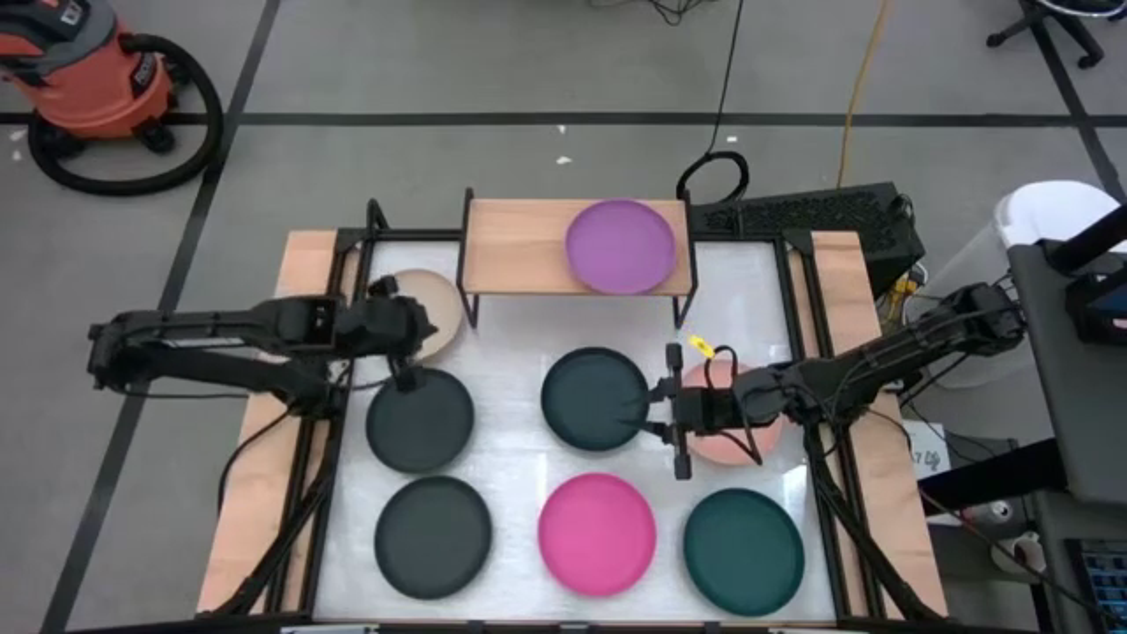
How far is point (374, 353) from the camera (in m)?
0.821
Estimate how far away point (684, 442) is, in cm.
74.2
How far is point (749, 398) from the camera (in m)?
0.654
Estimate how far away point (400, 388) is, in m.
0.854
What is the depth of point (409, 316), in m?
0.814
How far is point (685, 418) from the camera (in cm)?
68.2
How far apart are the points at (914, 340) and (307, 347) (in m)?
0.759
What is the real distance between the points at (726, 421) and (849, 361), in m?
0.174
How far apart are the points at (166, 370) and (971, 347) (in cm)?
106.1
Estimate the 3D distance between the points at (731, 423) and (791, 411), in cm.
7.5
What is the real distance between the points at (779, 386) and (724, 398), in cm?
8.8
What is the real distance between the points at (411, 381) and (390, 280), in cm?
15.9
